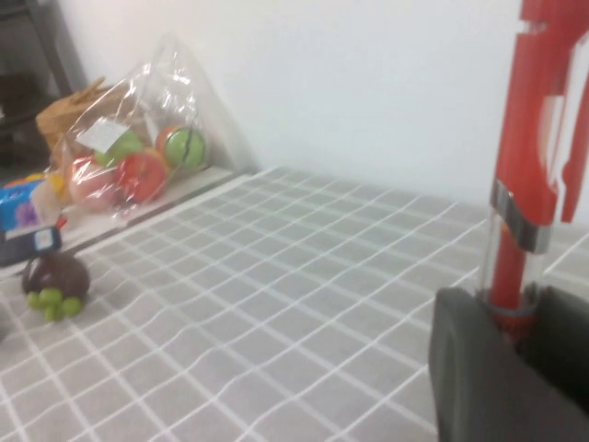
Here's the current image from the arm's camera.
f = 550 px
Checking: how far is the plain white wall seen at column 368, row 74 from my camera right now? Around 57.8cm.
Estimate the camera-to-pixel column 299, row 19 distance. Estimated at 63.1cm.
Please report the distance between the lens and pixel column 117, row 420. That's 34.6cm.
